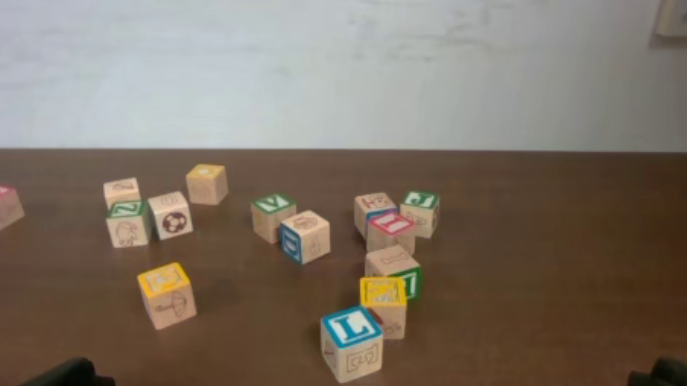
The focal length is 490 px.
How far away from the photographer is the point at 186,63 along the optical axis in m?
0.582

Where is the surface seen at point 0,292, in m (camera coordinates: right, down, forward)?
(-0.267, 0.078, 0.377)

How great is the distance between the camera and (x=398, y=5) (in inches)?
21.55

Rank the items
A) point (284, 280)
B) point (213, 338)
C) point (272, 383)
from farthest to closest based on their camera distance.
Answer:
1. point (284, 280)
2. point (213, 338)
3. point (272, 383)

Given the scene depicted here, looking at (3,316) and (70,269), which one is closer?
(3,316)

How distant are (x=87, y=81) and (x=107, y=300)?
0.338 meters

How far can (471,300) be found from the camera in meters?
0.365

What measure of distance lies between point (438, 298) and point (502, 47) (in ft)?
1.090

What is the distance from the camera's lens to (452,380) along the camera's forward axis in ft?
0.983

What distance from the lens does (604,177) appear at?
1.793 feet

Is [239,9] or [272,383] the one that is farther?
[239,9]

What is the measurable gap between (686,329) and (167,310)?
36.1 cm

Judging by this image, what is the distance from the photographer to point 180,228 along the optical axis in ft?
1.476

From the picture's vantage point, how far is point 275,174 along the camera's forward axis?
1.845ft

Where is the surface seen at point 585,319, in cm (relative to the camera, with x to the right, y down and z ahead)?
(17.2, 9.0, 34.6)

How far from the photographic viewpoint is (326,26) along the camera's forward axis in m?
0.559

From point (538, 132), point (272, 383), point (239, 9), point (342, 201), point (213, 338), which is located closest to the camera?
point (272, 383)

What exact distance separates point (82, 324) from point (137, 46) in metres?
0.353

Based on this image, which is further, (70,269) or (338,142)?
(338,142)

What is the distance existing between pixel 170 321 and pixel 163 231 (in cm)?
11.8

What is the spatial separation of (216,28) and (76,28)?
0.531ft

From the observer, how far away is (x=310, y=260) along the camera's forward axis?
41.3 cm

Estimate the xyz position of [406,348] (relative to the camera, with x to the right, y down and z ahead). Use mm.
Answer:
(42, 103, 323)
